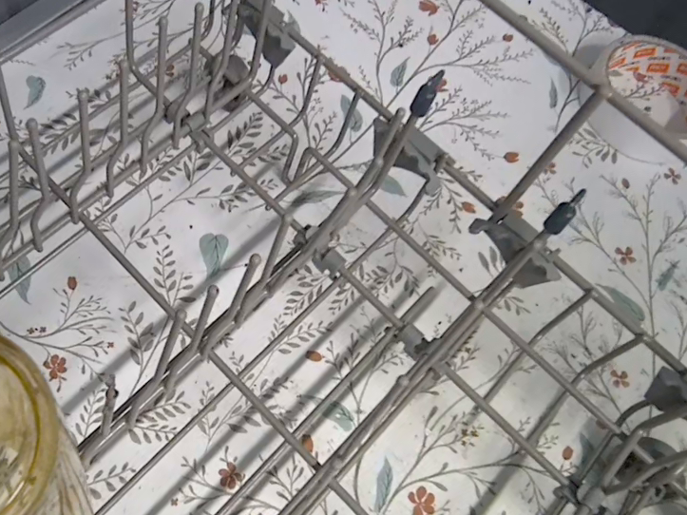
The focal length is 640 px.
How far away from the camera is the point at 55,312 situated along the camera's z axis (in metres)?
0.347

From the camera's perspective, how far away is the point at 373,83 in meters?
0.506

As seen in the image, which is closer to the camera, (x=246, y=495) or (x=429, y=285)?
(x=246, y=495)

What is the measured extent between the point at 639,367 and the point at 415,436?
157 millimetres

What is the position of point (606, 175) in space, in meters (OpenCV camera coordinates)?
(0.177, -0.050, 0.517)

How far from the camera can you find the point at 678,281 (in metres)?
0.487

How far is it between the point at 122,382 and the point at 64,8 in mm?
297

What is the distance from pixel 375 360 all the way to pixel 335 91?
0.650 ft

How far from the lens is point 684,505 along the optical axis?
0.401 meters

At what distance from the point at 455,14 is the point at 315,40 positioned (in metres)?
0.120

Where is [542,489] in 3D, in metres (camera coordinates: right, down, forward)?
(0.108, 0.125, 0.383)

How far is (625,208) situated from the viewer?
50.7 cm

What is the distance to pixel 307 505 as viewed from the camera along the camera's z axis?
1.079 feet

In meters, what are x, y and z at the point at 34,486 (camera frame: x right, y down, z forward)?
(-0.075, 0.052, 0.140)

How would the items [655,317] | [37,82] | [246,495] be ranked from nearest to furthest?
[246,495] → [37,82] → [655,317]

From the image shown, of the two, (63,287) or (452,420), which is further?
(452,420)

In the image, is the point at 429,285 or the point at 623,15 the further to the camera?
the point at 623,15

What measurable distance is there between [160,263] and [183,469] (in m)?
0.122

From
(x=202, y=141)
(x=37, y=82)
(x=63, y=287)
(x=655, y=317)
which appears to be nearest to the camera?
(x=63, y=287)

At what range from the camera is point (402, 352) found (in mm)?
401

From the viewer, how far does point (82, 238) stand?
1.229 feet

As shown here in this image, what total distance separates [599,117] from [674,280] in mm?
124

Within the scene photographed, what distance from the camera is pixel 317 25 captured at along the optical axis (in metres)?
0.520
